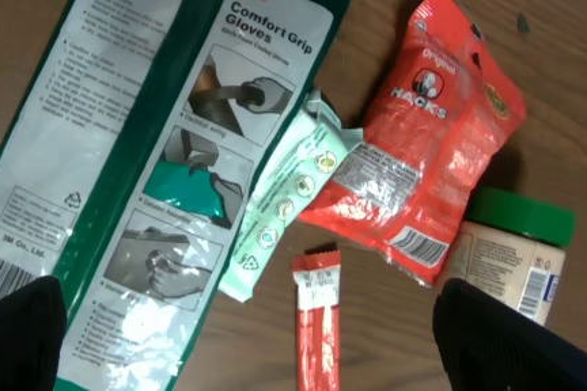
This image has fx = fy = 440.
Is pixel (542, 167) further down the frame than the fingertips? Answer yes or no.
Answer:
No.
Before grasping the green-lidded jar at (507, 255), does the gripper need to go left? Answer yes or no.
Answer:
no
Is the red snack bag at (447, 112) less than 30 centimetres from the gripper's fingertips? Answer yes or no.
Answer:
yes
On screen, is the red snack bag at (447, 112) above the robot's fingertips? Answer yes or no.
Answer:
Yes.
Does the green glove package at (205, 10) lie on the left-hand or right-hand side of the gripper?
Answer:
Left, that's it.
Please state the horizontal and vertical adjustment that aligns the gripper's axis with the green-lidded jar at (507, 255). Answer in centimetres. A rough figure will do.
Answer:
It's 16 centimetres right and 10 centimetres down.
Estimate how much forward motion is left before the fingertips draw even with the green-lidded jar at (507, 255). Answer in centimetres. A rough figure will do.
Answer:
Approximately 14 centimetres.
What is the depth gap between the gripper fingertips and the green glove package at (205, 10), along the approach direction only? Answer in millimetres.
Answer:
It's 169 millimetres.
